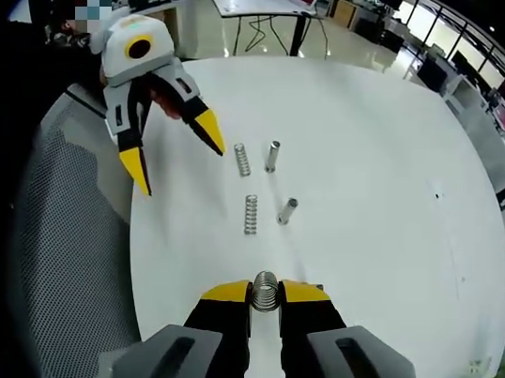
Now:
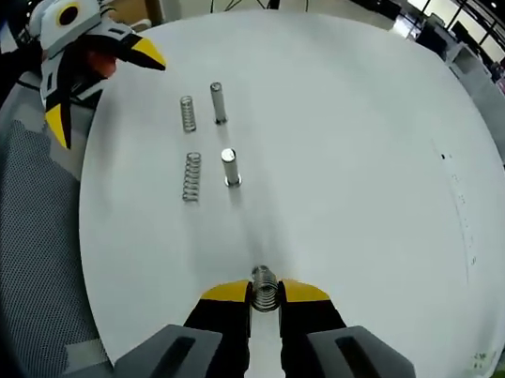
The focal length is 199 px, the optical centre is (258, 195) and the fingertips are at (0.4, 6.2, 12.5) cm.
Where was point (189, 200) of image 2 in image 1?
[249, 233]
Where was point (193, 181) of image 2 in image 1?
[253, 218]
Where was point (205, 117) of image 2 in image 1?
[255, 163]
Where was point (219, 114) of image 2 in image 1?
[269, 164]
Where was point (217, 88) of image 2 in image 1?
[275, 146]
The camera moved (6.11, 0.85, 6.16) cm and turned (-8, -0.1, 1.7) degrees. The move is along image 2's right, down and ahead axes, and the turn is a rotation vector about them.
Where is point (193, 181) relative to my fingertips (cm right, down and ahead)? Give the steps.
In image 1: (253, 218)
Lens distortion: small
Corrected for the turn = (253, 218) rotated by (8, 0.1, -1.7) degrees = (254, 190)
Parallax in x = 254 - 193 = 61 px
Pixels from centre = 254 - 258 = -4 px
Depth = (focal length × move right - pixels from centre × move ahead) / parallax = (199 × 6.11 - (-4) × 6.16) / 61 = (1215.89 - (-24.64)) / 61 = 1240.53 / 61 = 20.3 cm
Right of the camera ≈ -6.8 cm
Down from the camera ≈ -1.5 cm
From the fingertips = (right, down, depth) - fingertips = (-6.8, -1.5, 20.3) - (0.4, 6.2, 12.5) = (-7.2, -7.7, 7.8) cm
Between the fingers? no
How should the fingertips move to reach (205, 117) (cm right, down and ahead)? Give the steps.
In image 1: (255, 163)
Lens distortion: too large to triangulate
Depth by eye ≈ 22.8 cm
Right of the camera ≈ -6.6 cm
Down from the camera ≈ -9.7 cm
From the fingertips = (right, down, depth) - fingertips = (-6.6, -9.7, 22.8) - (0.4, 6.2, 12.5) = (-7.0, -15.9, 10.3) cm
Between the fingers? no
